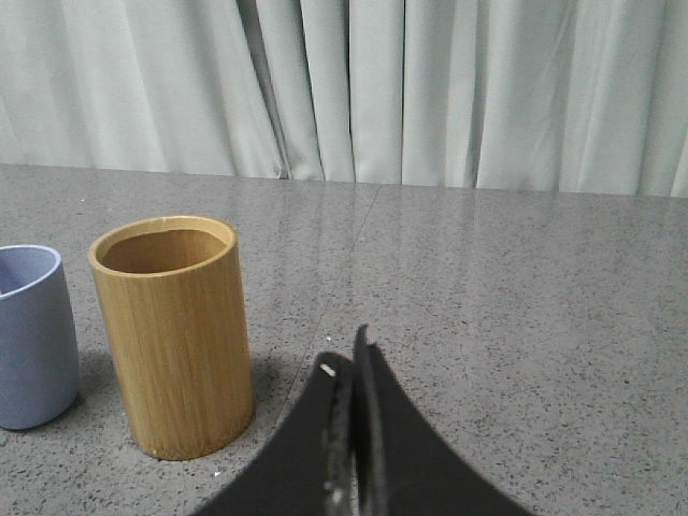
### how far point (223, 264) from point (243, 188)
(in cm) Digits only.
51

### Tell me how far into the scene point (243, 188) sits, measured from the camera. (in cm) Digits only.
79

### Range to point (264, 423)? (in cm) Digits only.
36

### What's the 3D distance point (208, 416) to point (201, 24)? (in cm) Digits only.
63

### Find the distance between point (208, 416) and the camera. (in cm) Digits only.
32

### depth from camera for point (223, 264)
(in cm) Digits only.
30

### I need to know: is point (201, 24) nearer the camera than point (149, 381) is? (yes/no)
no

